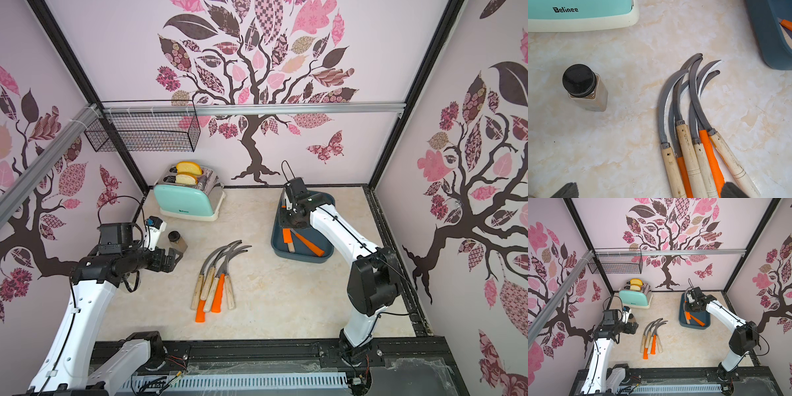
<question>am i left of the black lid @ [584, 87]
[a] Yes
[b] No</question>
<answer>[b]</answer>
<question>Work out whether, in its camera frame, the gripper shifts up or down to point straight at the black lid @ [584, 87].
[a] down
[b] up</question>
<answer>[b]</answer>
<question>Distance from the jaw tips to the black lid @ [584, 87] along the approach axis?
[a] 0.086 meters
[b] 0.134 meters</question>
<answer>[b]</answer>
